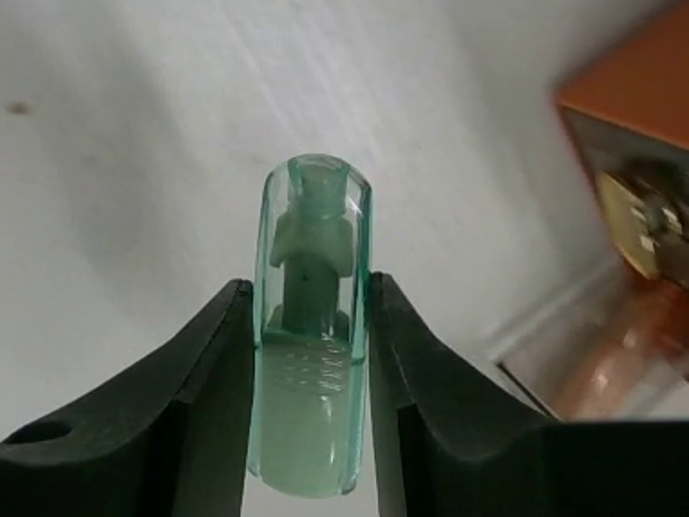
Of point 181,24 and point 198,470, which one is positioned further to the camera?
point 181,24

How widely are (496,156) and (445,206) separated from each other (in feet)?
0.086

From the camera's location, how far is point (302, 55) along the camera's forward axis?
21.7 centimetres

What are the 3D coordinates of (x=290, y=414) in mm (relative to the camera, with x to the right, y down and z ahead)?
(-11, 32, 152)

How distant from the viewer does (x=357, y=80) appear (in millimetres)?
227

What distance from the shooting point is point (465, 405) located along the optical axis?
0.270 feet

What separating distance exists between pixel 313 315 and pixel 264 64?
0.329ft

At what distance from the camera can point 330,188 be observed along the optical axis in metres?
0.140

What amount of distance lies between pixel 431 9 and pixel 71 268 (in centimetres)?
14.0

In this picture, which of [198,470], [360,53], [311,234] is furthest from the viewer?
[360,53]

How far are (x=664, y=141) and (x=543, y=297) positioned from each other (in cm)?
10.2

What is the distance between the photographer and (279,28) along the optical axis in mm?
211

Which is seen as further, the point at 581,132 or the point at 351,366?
the point at 581,132

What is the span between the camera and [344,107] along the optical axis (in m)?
0.230

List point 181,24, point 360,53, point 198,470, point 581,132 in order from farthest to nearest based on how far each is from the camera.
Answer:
point 581,132 > point 360,53 > point 181,24 > point 198,470

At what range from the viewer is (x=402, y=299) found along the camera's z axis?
0.427ft

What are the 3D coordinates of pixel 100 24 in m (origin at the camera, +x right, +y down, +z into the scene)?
(-0.068, -0.065, 0.193)

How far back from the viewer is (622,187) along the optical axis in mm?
241

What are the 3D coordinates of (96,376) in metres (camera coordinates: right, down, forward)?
(-0.082, 0.039, 0.238)

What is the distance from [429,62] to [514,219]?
0.074 metres

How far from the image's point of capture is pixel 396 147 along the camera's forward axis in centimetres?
24.3

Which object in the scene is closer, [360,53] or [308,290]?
[308,290]

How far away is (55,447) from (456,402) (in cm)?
4.3
